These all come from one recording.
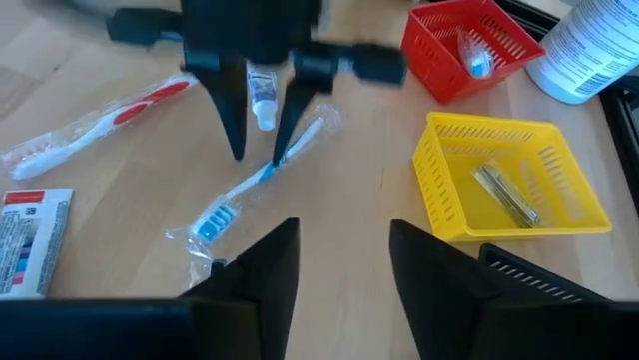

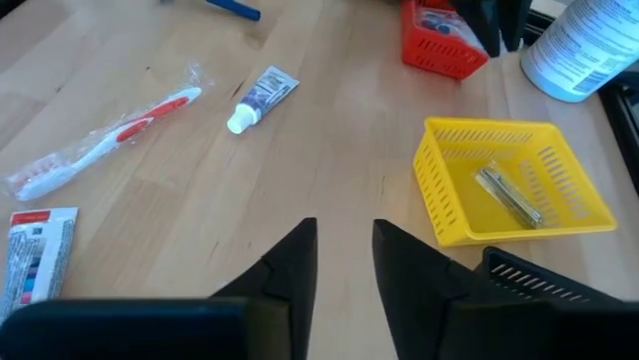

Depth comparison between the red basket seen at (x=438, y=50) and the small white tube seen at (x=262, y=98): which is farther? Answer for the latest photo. The red basket.
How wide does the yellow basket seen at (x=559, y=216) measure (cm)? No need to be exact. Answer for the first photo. I'd say 16 centimetres.
